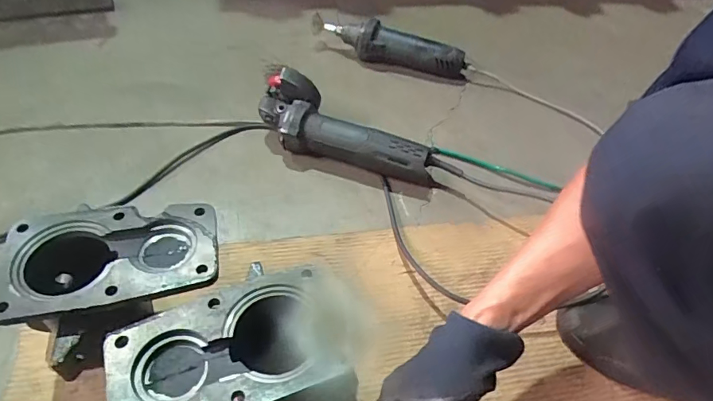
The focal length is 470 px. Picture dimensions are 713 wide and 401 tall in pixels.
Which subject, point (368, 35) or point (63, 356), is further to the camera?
point (368, 35)

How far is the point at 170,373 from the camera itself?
1.246 feet

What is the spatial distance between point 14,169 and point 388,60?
62.0 centimetres

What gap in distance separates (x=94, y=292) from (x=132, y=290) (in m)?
0.031

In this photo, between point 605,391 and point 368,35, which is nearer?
point 605,391

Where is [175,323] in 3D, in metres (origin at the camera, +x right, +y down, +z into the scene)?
(-0.151, 0.103, 0.394)

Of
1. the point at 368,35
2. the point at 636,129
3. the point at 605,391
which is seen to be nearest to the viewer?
the point at 636,129

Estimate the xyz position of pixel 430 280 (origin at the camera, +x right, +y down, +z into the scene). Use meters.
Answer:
(0.092, 0.100, 0.586)

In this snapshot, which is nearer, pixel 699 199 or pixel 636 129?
pixel 699 199

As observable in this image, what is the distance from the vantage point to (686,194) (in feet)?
0.778

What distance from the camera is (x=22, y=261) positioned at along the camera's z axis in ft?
1.367

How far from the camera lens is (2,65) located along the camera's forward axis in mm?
750

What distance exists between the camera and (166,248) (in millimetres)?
457

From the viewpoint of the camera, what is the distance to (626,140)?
261 mm

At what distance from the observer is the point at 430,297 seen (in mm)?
579

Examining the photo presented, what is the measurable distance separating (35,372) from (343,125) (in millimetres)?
468

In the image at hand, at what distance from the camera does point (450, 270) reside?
0.606m

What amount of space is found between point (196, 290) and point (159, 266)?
0.173ft

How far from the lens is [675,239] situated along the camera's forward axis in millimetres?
240

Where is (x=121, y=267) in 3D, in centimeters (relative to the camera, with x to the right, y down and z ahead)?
(-21.1, 6.0, 42.3)

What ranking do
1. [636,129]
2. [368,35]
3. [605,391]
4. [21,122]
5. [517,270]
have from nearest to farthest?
1. [636,129]
2. [517,270]
3. [605,391]
4. [21,122]
5. [368,35]

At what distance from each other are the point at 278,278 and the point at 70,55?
23.20 inches

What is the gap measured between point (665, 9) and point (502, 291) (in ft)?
3.751
